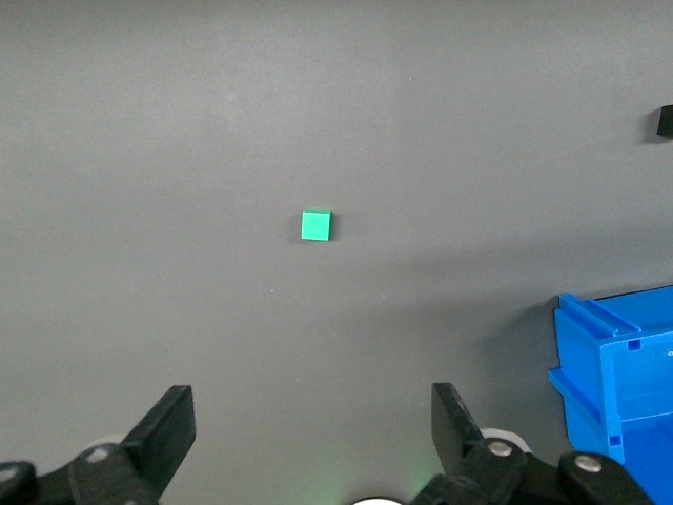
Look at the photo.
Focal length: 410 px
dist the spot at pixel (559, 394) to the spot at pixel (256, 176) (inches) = 21.3
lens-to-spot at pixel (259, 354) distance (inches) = 23.7
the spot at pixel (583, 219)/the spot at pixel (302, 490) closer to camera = spot at pixel (583, 219)
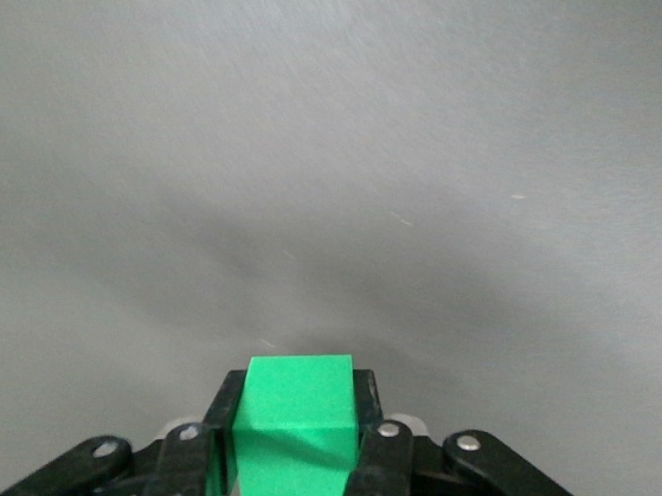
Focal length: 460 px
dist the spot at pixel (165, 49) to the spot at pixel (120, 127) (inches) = 1.5
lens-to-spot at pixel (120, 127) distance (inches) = 7.8
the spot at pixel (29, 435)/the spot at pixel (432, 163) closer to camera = spot at pixel (432, 163)
